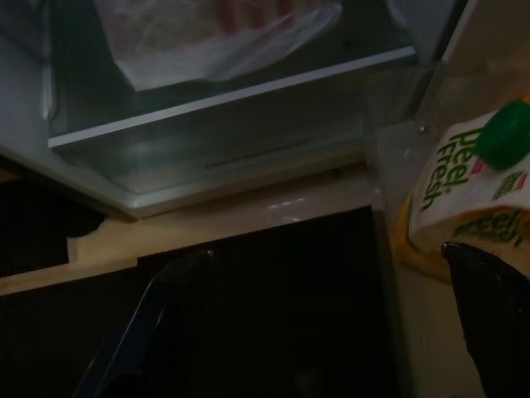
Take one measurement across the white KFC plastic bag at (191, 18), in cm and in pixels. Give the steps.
True span ≈ 22.8 cm
Edges: (100, 18), (337, 18)
Apparent span = 337 - 100 = 237 px
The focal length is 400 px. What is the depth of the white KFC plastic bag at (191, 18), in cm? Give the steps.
Distance from the camera = focal length × true span / apparent span = 400 × 22.8 / 237 = 38.5 cm
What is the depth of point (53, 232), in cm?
68.1
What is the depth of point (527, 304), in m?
0.078
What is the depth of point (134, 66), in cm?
40.7
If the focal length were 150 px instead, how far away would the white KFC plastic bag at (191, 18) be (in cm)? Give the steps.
Distance from the camera = focal length × true span / apparent span = 150 × 22.8 / 237 = 14.4 cm
